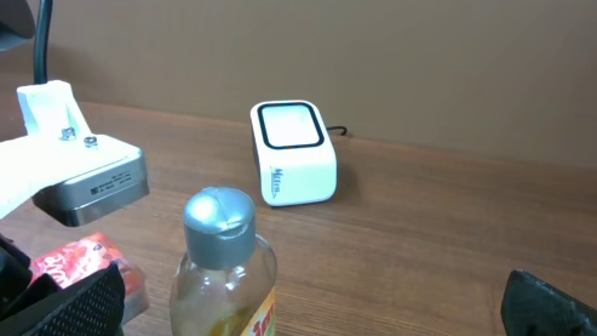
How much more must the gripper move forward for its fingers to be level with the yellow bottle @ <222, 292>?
59 mm.
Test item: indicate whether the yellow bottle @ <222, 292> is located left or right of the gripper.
Left.
